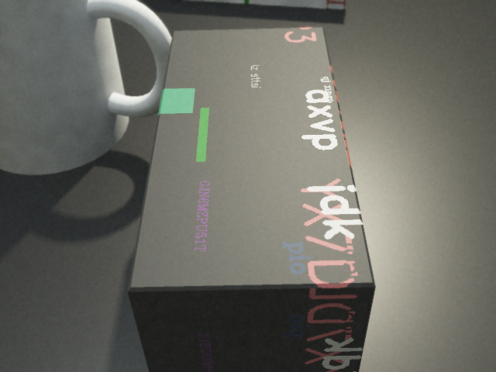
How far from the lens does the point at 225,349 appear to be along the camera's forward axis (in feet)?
0.542

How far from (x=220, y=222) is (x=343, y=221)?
0.033 meters

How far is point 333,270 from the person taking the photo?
0.149 metres

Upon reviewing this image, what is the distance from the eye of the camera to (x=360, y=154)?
293 millimetres

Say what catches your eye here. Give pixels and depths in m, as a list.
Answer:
- box (251, 212): 0.164 m

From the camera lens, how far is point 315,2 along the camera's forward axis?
1.317ft

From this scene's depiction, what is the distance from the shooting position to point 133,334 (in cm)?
22.1

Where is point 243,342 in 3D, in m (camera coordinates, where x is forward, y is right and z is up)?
(0.163, -0.001, -0.043)

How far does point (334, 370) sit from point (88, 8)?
178mm

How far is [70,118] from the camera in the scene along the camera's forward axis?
0.894 ft

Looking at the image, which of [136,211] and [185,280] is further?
[136,211]

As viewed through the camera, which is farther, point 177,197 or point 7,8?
point 7,8

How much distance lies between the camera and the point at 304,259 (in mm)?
152

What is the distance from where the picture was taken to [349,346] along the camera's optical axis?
0.540 feet

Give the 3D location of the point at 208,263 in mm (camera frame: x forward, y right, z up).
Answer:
(152, -10, -20)

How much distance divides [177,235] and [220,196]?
0.060 feet

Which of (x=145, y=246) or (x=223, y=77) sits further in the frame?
(x=223, y=77)

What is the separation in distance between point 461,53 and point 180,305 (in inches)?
10.89
